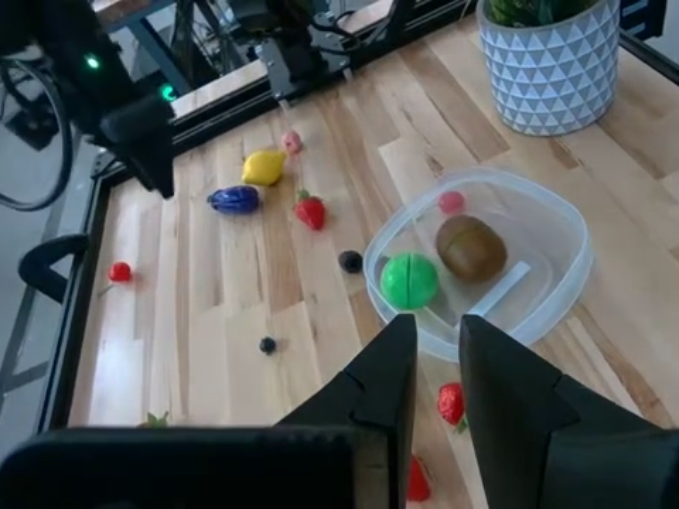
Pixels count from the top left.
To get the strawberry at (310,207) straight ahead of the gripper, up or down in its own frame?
Move down.
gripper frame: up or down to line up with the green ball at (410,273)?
The gripper should go down.
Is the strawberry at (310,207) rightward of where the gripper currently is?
no
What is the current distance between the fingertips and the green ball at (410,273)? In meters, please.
0.269 m from the fingertips.
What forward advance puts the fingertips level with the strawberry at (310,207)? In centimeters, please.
39.6 cm forward.
